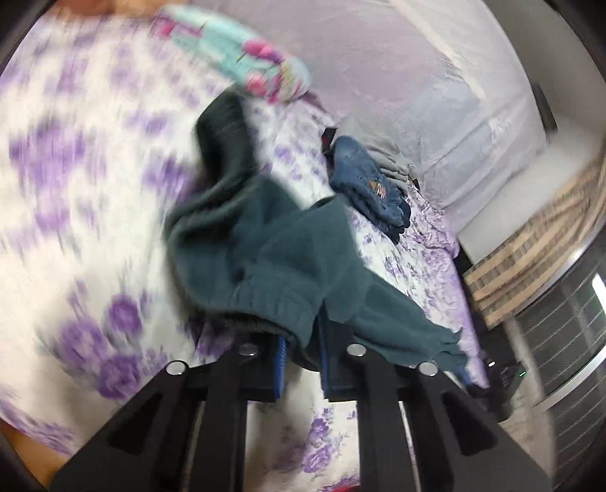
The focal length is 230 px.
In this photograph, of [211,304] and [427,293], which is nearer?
[211,304]

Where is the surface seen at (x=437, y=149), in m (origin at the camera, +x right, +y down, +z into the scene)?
(0.580, -0.420, 0.798)

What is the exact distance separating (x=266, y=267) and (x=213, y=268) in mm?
27

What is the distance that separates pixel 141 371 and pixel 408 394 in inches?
3.91

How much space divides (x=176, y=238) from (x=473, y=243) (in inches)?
52.45

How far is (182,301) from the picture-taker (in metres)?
0.096

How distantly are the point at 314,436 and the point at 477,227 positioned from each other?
1.320 metres

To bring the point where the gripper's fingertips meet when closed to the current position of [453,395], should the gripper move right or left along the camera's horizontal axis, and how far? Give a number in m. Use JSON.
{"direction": "right", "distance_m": 0.047}

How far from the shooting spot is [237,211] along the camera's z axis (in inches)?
4.52

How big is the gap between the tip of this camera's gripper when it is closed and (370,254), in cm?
24.4

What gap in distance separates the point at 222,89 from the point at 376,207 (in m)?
0.357

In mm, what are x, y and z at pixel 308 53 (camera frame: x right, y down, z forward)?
(30, -725, 636)

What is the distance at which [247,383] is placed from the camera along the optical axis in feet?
0.205

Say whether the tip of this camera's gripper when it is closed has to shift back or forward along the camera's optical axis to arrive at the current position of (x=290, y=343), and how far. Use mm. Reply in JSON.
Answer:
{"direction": "back", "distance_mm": 42}

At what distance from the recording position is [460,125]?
0.721 meters

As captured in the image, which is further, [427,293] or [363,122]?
[363,122]

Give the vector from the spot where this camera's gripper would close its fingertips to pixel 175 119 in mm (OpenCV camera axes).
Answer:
(-115, -153, 36)

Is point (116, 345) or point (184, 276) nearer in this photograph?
point (116, 345)

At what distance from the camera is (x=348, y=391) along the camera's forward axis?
0.208 feet

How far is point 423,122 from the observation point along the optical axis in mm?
744

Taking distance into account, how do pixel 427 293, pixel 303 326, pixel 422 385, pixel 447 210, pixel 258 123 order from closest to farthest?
pixel 422 385 → pixel 303 326 → pixel 258 123 → pixel 427 293 → pixel 447 210

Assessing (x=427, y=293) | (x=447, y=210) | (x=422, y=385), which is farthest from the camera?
(x=447, y=210)

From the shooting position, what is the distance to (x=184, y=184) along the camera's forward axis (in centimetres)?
13.1

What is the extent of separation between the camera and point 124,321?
0.228 ft

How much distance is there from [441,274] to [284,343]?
3.025 ft

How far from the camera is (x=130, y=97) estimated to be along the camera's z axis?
13.3 centimetres

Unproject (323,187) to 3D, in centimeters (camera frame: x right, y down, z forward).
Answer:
(3.8, -10.3, 37.7)
